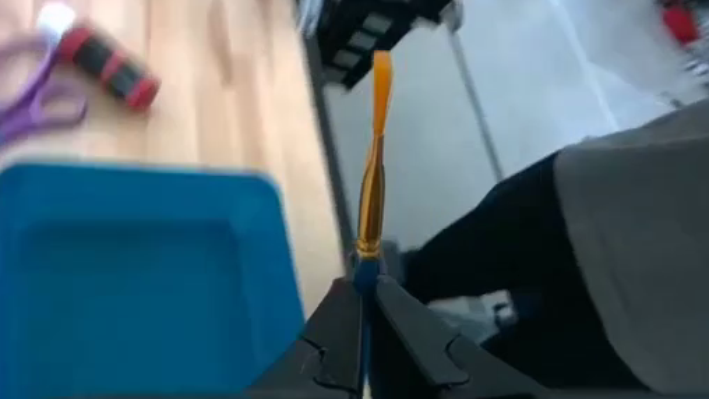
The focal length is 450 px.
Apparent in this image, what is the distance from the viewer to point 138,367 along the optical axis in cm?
30.0

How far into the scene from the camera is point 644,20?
17.274 ft

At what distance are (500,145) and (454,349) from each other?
2.481 metres

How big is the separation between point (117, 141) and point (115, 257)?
0.329ft

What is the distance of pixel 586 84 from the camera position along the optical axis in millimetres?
3538

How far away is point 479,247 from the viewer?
767 millimetres

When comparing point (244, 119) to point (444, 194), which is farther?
point (444, 194)

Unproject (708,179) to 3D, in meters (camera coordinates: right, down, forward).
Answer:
(0.364, -0.020, 0.492)

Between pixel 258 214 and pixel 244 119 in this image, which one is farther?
pixel 244 119

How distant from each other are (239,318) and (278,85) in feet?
0.861

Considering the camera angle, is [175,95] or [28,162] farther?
[175,95]

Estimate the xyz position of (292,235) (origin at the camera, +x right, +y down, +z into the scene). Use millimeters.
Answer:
(-59, 34, 424)

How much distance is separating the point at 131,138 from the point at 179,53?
11.4cm

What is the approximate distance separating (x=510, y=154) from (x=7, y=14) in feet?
7.754

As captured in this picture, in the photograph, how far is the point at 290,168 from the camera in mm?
457

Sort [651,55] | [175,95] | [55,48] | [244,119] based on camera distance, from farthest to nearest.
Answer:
[651,55]
[244,119]
[175,95]
[55,48]

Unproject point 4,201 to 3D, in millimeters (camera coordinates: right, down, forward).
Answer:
(-210, 1, 255)

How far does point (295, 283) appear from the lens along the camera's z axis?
1.063 ft

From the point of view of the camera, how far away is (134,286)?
321 mm

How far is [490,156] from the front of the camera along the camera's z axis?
2.324m

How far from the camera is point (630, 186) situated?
55.7 cm

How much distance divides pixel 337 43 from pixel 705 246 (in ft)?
1.798

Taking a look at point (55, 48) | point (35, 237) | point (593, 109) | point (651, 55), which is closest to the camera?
point (35, 237)
